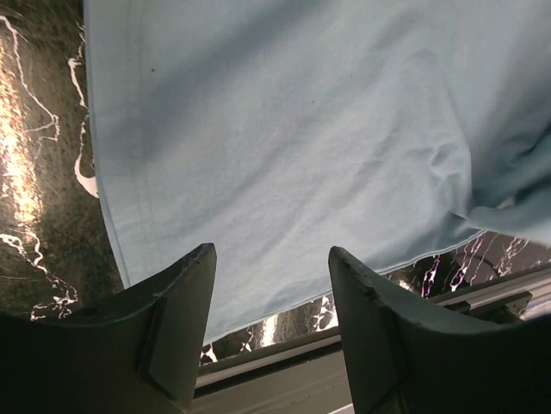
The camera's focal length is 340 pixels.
What distance is the point at <119, 366> from the camera at?
6.1 cm
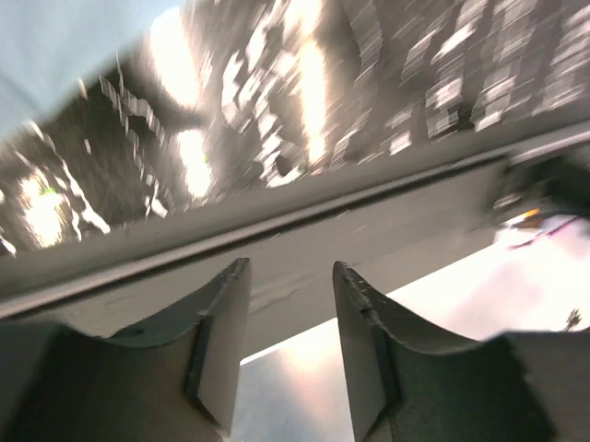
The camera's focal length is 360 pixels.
What distance is the point at <459, 95> from the camera at?
29.6 cm
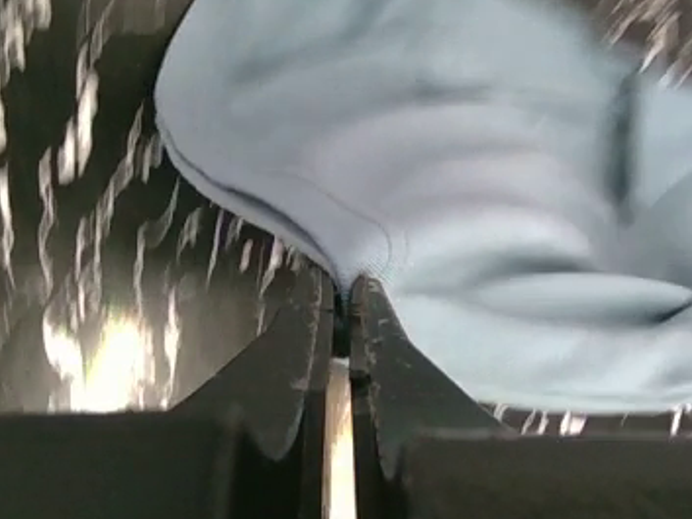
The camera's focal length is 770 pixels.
What distance is the point at <442, 304> from the camera at?
51.1 cm
